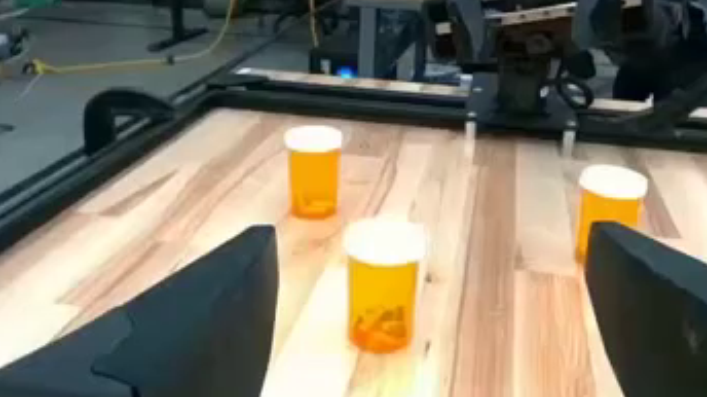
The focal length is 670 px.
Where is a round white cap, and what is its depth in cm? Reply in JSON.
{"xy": [381, 241], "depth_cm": 37.7}
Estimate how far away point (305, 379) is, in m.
0.363
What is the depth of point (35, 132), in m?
3.004
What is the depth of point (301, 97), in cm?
83.4
